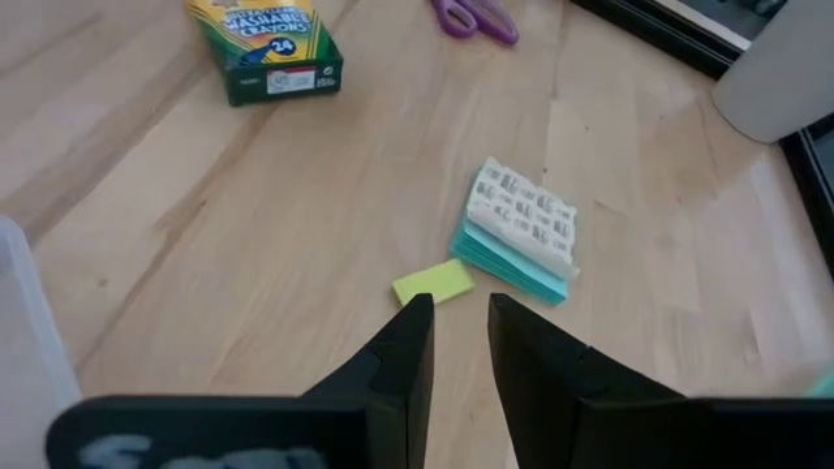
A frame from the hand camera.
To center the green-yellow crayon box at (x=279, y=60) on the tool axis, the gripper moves 9.2 centimetres left and 6.6 centimetres up.
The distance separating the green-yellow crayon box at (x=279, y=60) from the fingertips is 20.3 centimetres.
